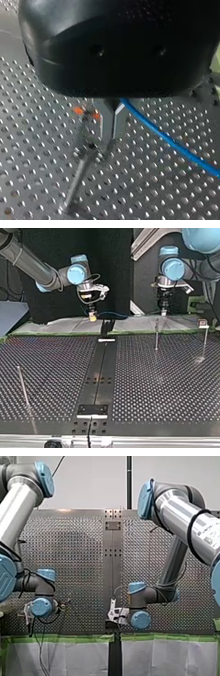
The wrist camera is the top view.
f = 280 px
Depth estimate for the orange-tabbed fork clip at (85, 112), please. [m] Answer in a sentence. The orange-tabbed fork clip at (85, 112) sits 0.402m from the camera.
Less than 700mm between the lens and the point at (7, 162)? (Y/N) Y
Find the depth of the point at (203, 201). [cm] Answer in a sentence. The z-distance from the camera to the point at (203, 201) is 35.7cm.
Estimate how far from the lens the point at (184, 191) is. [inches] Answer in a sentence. The z-distance from the camera to the point at (184, 191) is 14.1in.
